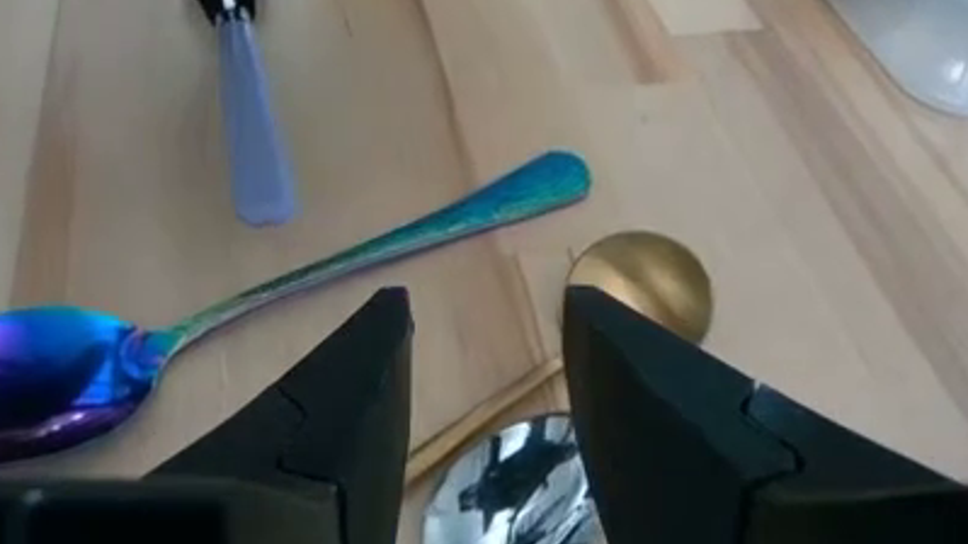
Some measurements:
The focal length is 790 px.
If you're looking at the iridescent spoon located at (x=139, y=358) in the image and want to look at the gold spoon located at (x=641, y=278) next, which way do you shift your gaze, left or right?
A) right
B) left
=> A
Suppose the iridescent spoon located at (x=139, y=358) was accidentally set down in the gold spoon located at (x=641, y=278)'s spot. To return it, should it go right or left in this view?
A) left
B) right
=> A
